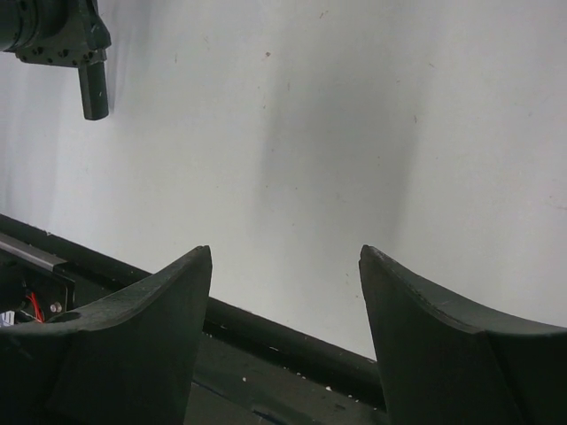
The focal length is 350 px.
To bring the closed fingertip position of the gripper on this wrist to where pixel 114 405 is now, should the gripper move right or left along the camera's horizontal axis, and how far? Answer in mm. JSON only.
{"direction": "left", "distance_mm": 35}

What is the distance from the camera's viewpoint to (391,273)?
109 millimetres

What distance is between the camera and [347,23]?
286 mm

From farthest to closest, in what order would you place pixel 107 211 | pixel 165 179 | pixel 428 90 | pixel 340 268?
pixel 107 211 → pixel 165 179 → pixel 340 268 → pixel 428 90

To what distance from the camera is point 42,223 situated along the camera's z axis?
0.463m

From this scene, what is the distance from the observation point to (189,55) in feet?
1.137

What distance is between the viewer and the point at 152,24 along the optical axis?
0.360 meters

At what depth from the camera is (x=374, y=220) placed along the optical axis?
29.4cm

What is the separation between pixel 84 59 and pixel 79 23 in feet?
0.091

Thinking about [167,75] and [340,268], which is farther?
[167,75]

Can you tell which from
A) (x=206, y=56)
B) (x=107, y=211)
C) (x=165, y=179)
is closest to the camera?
(x=206, y=56)

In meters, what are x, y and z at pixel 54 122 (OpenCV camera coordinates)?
(-0.294, -0.116, 0.432)

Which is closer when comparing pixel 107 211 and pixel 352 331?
pixel 352 331

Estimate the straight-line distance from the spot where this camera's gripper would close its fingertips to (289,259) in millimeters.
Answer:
180

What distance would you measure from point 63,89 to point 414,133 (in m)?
0.412

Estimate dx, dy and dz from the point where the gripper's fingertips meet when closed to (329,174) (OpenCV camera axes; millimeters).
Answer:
(38, -52, 155)

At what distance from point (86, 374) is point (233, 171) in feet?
0.951

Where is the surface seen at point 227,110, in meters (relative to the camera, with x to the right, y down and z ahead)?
(-0.059, -0.102, 0.336)

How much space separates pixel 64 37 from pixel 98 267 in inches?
10.74

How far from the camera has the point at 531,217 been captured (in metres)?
0.250

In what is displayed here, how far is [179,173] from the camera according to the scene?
365 millimetres

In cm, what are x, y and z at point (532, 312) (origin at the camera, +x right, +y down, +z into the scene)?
(18.3, 7.2, 25.5)

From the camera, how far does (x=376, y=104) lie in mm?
284

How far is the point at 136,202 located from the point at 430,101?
317mm

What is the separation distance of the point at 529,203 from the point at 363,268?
0.181 m

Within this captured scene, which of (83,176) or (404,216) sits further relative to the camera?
(83,176)

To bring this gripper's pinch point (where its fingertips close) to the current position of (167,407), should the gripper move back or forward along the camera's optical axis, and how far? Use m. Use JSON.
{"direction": "back", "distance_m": 0.051}
